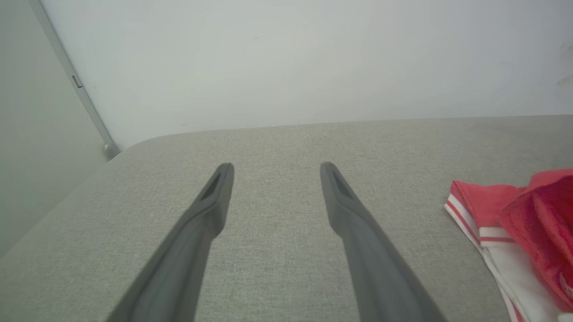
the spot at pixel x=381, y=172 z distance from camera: 0.292 m
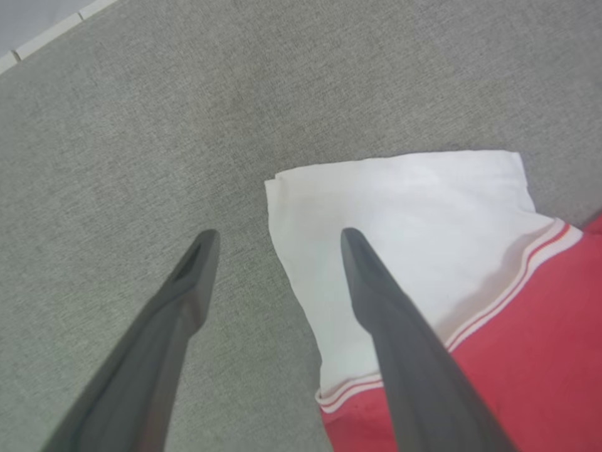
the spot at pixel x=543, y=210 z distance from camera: 0.169 m
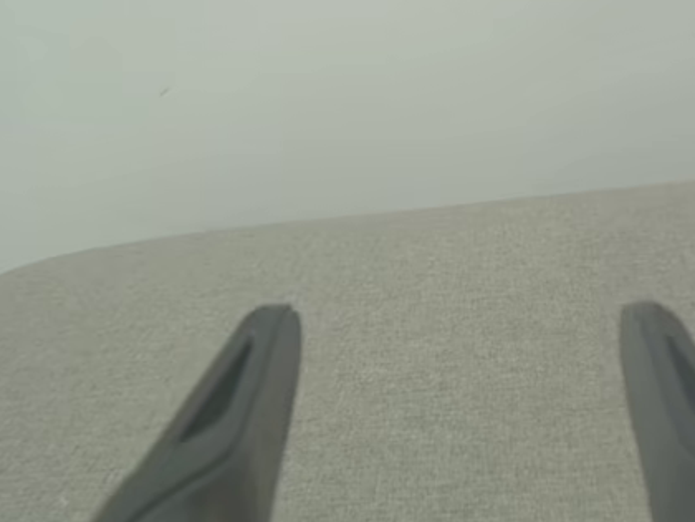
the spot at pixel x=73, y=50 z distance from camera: 0.741 m
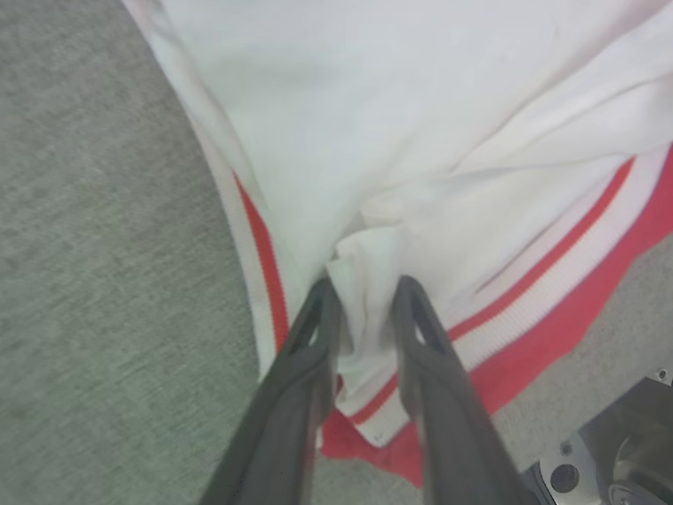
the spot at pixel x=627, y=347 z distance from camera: 0.132 m
